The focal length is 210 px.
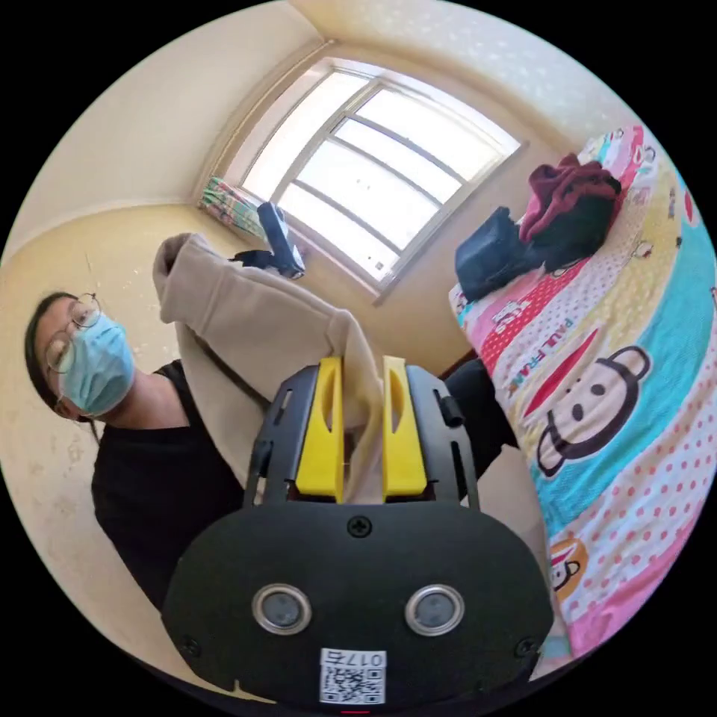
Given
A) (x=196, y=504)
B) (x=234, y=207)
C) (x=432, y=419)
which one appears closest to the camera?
(x=432, y=419)

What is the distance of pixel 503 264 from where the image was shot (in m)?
0.51

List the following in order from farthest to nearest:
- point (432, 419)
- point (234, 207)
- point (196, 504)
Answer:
point (234, 207) > point (196, 504) > point (432, 419)

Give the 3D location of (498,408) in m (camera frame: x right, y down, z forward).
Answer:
(0.297, 0.091, 0.385)

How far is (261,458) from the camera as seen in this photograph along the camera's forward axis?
0.07m

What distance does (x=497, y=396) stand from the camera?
0.39 metres

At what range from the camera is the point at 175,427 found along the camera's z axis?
0.24m

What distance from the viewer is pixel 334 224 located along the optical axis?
1.47 meters

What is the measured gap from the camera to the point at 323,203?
1407 millimetres

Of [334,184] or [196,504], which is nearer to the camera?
[196,504]

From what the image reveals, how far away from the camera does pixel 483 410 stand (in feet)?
1.30

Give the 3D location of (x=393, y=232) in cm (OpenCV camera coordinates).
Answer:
(25.8, -101.6, 140.6)

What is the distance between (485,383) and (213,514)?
55.8 centimetres

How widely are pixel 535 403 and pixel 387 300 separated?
1.42 metres

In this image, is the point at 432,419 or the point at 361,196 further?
the point at 361,196

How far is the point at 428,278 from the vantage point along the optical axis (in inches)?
55.58

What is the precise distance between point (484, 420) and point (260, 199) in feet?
7.57

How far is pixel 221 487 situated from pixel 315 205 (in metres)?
1.93

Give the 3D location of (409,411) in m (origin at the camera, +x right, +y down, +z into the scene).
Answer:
(0.021, 0.019, 0.083)

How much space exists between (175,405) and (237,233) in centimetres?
181.7

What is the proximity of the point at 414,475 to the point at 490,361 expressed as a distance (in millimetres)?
479

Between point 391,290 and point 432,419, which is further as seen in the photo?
point 391,290

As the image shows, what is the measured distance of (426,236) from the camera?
4.200ft
